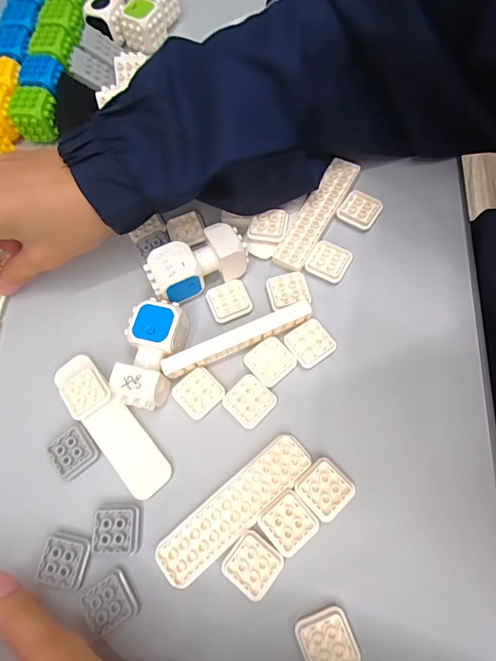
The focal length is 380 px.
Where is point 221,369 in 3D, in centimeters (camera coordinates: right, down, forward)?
(-1.8, 2.7, 26.0)

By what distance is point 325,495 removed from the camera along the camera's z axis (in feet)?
0.726

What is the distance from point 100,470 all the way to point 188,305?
4.97 inches

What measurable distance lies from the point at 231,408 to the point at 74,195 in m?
0.160

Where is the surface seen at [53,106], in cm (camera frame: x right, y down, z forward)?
(-16.3, -18.8, 32.5)

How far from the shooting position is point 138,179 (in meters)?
0.227

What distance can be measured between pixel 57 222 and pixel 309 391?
189 mm

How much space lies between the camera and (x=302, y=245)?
0.283 meters

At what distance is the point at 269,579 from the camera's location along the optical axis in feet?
0.682

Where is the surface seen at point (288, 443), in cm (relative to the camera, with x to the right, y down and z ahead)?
(2.5, 7.0, 23.6)

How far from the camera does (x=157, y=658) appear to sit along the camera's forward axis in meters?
0.205

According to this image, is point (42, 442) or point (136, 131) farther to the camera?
point (42, 442)

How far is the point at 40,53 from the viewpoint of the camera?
13.26 inches

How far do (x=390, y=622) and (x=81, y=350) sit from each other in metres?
0.253

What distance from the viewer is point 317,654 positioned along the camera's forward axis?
0.639 ft

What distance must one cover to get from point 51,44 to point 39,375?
29.5 centimetres

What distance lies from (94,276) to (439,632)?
1.023 ft

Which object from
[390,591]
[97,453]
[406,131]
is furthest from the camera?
[406,131]

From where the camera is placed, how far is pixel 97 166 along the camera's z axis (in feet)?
0.740

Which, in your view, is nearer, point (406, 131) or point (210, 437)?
point (210, 437)

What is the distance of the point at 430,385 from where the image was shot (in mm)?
250

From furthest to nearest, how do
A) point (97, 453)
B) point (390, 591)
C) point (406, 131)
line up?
point (406, 131), point (97, 453), point (390, 591)
